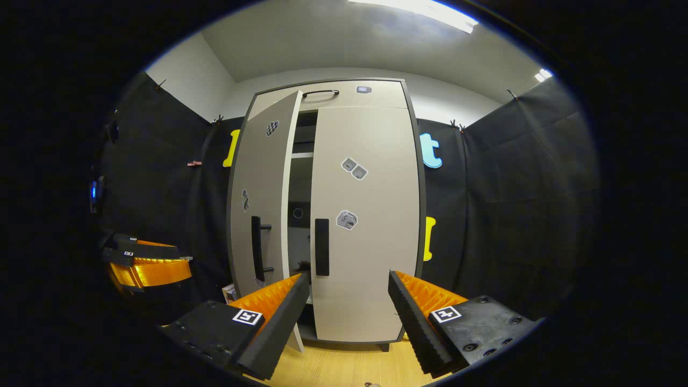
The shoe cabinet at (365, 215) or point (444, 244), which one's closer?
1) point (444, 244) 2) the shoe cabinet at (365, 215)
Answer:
2
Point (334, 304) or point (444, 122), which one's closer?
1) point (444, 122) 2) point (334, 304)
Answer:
2
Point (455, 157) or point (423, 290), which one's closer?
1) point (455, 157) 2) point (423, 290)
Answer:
2
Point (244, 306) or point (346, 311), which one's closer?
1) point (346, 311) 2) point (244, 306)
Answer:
2
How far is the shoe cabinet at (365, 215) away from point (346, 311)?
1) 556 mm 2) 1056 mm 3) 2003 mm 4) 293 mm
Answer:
4
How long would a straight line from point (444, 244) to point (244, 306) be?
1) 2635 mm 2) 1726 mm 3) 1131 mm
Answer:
3
